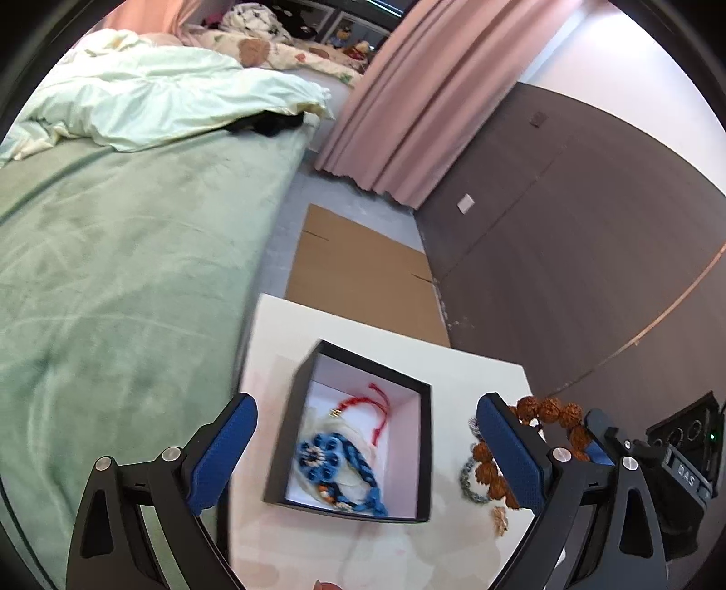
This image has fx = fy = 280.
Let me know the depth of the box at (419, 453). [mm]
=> roughly 194 mm
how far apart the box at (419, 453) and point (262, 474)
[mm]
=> roughly 120 mm
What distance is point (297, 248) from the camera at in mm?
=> roughly 1019 mm
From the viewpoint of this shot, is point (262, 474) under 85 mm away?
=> no
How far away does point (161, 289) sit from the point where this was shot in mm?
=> roughly 207 mm
